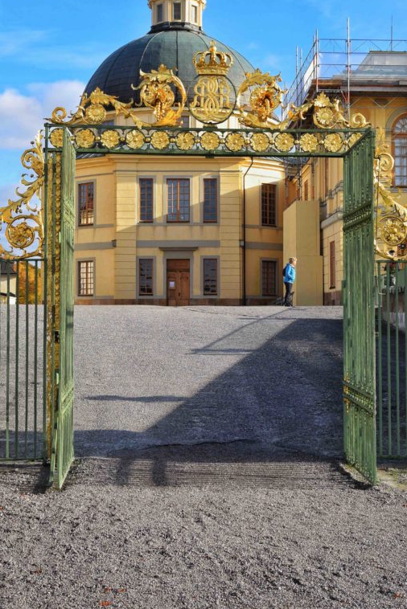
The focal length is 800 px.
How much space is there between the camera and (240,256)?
3404 cm

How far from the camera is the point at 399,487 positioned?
773 centimetres

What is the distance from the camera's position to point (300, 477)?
26.5ft

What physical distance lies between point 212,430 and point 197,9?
3321 cm

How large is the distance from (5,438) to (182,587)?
18.3 ft

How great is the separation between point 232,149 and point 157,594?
484cm

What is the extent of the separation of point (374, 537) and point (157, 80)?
16.5 ft

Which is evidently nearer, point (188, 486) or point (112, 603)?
point (112, 603)

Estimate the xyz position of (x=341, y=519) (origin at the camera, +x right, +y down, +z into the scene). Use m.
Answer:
(1.12, 1.75, 6.52)

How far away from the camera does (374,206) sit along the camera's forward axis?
25.3 feet

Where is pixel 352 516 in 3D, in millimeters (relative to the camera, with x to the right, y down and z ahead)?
(1239, 1757, 6639)

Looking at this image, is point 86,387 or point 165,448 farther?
point 86,387

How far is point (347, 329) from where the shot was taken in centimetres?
852

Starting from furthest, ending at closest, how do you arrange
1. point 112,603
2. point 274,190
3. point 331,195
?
1. point 274,190
2. point 331,195
3. point 112,603

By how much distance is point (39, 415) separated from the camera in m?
11.1

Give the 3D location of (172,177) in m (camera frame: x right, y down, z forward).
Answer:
(-1.34, -5.50, 34.18)

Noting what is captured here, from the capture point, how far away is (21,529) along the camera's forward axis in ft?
20.8

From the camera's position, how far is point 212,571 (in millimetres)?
5231

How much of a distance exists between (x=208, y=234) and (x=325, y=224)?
18.6 ft

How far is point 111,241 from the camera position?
34.0 meters

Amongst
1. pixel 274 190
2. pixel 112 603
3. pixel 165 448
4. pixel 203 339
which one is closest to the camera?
pixel 112 603

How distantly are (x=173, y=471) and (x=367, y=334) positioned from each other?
2452 mm

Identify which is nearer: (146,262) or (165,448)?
(165,448)
